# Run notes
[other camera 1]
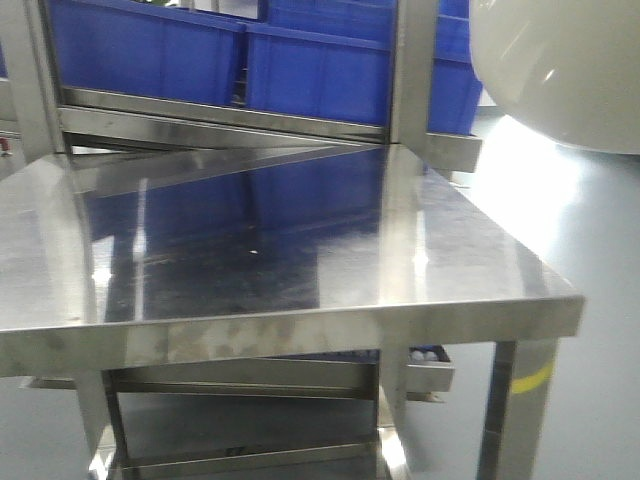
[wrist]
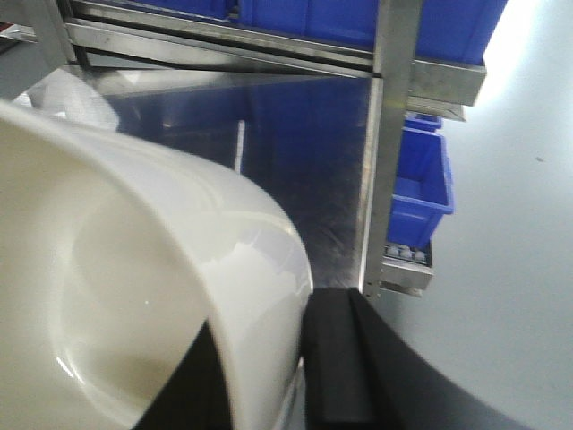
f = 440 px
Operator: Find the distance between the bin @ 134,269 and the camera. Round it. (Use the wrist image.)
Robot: 0.16 metres
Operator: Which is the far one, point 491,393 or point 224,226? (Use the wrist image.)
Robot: Point 491,393
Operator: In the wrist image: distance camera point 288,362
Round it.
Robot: 0.10 metres
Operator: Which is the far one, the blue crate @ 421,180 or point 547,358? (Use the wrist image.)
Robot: The blue crate @ 421,180
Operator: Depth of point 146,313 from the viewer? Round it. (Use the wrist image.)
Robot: 0.16 metres
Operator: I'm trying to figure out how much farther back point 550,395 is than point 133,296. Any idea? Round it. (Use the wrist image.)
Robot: 0.90 metres
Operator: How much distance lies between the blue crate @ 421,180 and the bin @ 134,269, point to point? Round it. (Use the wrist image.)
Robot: 1.32 metres
